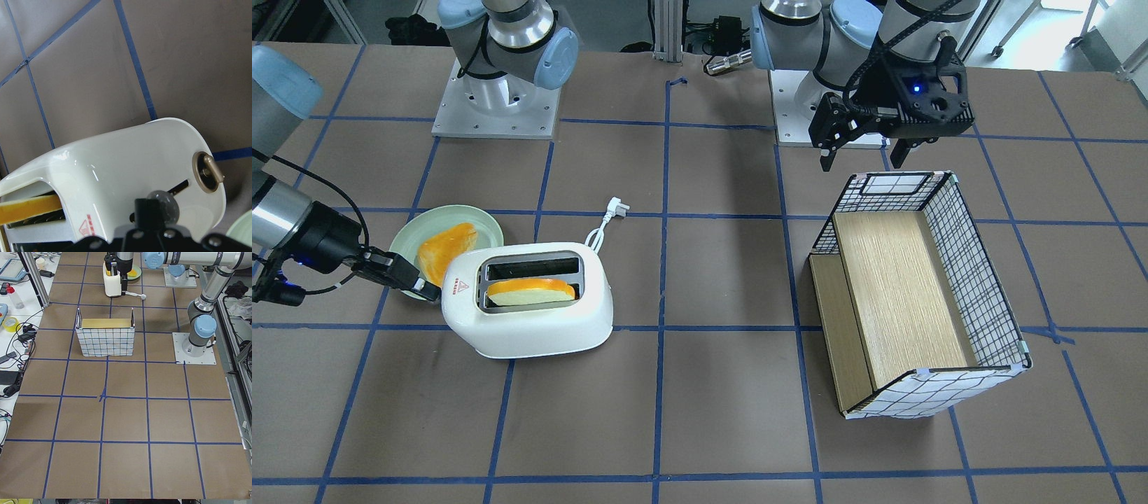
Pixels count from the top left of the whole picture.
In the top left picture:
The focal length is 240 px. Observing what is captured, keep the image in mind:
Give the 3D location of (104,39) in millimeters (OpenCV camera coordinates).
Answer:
(-30, -120, 336)

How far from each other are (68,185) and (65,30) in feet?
0.948

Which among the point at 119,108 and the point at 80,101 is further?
the point at 80,101

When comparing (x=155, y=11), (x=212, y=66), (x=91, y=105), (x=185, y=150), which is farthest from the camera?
(x=91, y=105)

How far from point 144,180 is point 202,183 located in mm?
70

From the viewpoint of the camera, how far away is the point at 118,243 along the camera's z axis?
11.3cm

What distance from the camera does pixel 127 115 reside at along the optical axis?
338mm

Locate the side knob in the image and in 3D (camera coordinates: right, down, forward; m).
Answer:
(209, 172), at (0.081, 0.045, 0.234)

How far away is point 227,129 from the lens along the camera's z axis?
0.836ft

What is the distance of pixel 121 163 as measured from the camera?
17.9cm

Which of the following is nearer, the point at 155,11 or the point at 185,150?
the point at 185,150

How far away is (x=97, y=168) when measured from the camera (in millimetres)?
166

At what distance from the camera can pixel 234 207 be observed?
0.876 ft

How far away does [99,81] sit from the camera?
1.174 ft

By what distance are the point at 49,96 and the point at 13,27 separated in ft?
0.529

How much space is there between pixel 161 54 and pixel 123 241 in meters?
0.225

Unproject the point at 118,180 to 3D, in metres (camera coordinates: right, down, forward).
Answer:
(-0.005, 0.038, 0.169)

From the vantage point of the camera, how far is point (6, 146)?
607 millimetres
